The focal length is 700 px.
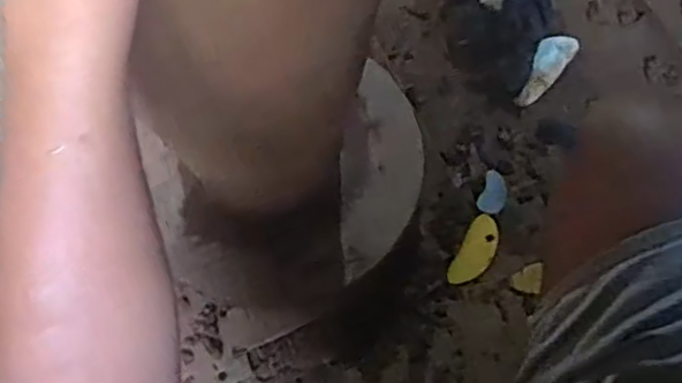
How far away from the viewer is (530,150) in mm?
1057

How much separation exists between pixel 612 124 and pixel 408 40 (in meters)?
0.546

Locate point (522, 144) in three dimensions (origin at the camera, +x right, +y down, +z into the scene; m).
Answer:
(0.276, -0.071, 1.058)

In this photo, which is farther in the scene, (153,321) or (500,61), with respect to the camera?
(500,61)

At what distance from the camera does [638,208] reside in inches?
23.53

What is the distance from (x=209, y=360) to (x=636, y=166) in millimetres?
608

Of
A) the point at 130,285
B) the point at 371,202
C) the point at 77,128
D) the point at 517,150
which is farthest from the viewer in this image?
the point at 517,150

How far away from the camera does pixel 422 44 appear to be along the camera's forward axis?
3.646 feet

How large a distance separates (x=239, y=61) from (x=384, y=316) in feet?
1.814

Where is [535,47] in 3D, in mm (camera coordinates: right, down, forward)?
(301, -222, 1077)

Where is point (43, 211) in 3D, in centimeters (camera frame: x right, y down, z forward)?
(-13.1, 0.9, 30.5)

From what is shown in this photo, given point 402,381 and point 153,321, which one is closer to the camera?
point 153,321

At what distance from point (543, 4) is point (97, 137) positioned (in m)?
0.918

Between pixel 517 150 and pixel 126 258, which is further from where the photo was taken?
pixel 517 150

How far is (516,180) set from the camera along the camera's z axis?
1.035 metres

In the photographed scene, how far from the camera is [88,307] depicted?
31.5 cm

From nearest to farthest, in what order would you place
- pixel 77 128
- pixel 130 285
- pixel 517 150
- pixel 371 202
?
pixel 77 128 → pixel 130 285 → pixel 371 202 → pixel 517 150

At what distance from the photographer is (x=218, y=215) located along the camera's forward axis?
92.8 centimetres

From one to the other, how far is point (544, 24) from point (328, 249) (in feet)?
1.629

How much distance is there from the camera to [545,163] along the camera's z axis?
1.047 m

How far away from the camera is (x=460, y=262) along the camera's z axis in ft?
3.205

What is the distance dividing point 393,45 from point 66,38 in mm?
856

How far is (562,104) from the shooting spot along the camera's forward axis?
108.5cm
